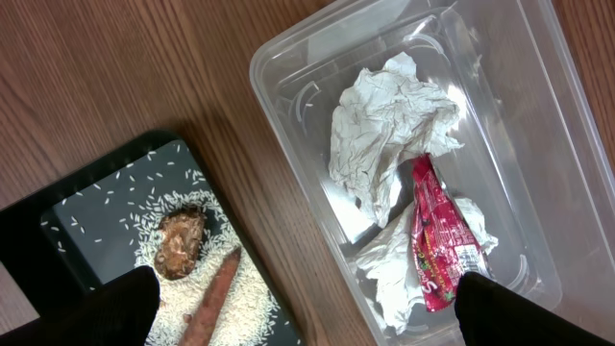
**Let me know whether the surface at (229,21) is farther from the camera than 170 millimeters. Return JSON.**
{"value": true}

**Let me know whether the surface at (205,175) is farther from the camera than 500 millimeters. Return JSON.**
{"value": false}

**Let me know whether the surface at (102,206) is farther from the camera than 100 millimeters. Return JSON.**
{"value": true}

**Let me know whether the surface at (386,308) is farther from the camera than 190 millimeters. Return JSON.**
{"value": true}

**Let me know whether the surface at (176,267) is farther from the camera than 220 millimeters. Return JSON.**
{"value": true}

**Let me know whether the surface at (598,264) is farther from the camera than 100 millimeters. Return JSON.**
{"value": true}

